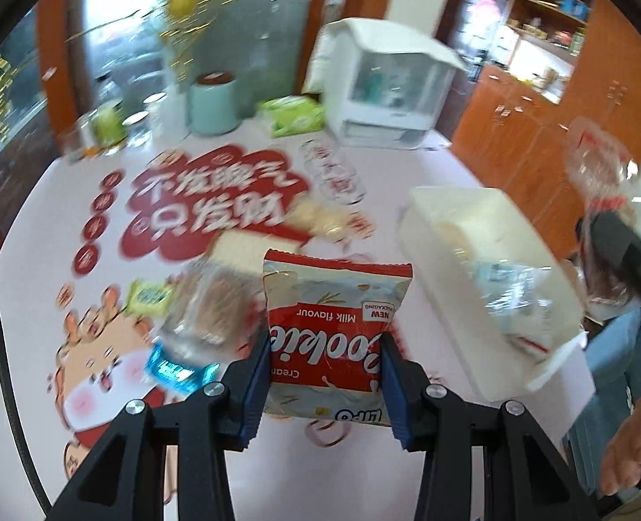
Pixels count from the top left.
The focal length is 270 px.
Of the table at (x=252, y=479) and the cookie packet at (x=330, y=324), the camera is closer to the cookie packet.
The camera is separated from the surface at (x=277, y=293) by 4.3 in.
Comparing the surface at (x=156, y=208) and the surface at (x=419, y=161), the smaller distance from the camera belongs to the surface at (x=156, y=208).
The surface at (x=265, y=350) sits 3.9 in from the camera.
